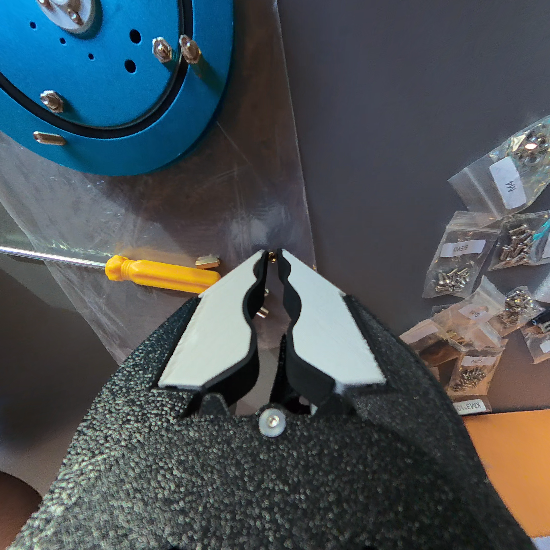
How far back from the lens is the surface at 538,429? Say it as you would aloud.
=> Nine inches.
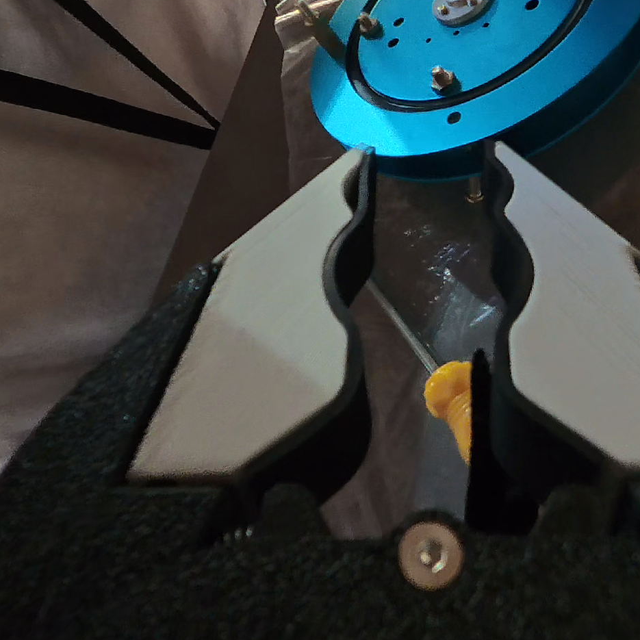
How far back from the lens is the surface at 380,317? Say it as you would aloud.
=> Seven inches.
